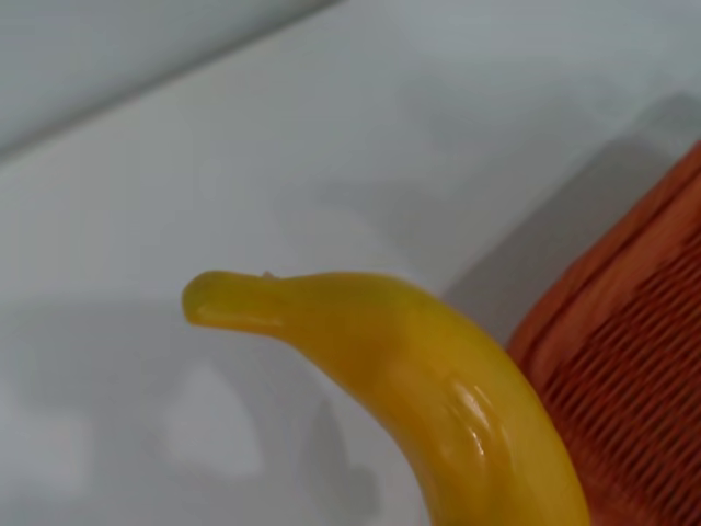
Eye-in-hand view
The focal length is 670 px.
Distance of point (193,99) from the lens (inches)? around 16.6 in
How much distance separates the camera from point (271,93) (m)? around 0.432 m
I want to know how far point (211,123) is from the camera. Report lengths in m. around 0.417 m
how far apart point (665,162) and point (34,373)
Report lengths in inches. around 16.1 in
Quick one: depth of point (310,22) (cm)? around 45.8 cm
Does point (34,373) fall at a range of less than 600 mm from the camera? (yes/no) yes
